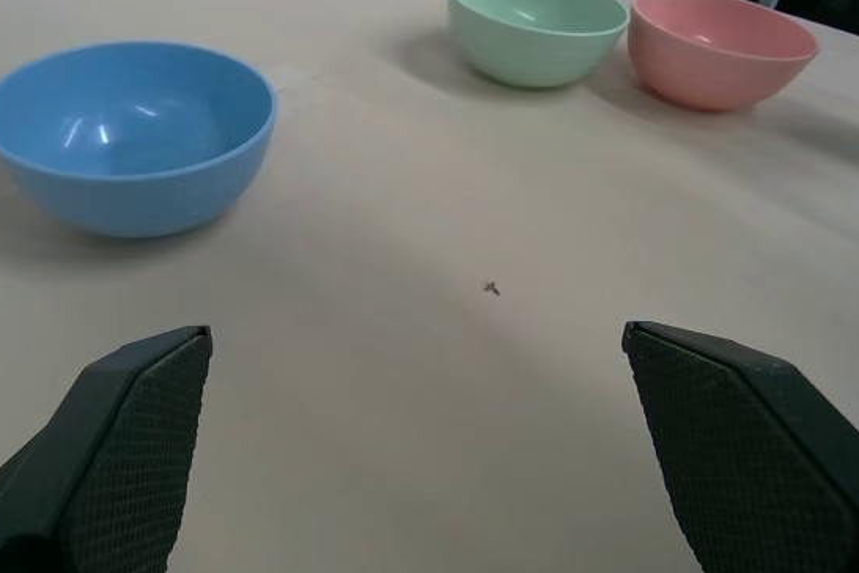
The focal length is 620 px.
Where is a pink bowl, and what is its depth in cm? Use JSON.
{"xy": [710, 51], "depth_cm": 40.8}
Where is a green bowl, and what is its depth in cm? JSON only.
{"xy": [516, 5], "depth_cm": 51.1}
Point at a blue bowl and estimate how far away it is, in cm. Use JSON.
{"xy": [136, 139], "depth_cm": 34.8}
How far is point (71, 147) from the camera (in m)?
0.326
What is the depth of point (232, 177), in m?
0.287
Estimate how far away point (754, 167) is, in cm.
41.4
